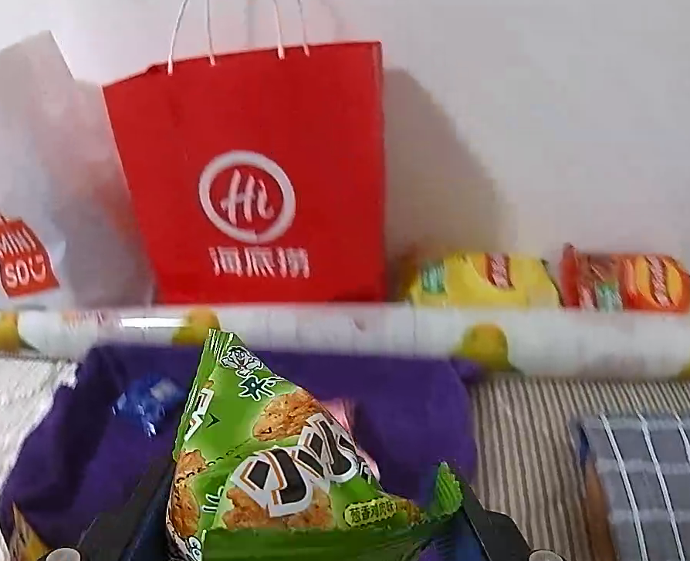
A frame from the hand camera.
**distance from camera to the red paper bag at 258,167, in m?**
0.375 m

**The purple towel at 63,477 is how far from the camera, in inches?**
11.9 in

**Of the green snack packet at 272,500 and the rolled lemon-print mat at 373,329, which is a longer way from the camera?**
The rolled lemon-print mat

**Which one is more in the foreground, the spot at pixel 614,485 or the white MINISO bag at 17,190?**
The spot at pixel 614,485

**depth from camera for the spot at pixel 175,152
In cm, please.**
37.3 cm

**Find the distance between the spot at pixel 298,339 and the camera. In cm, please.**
39.9 cm

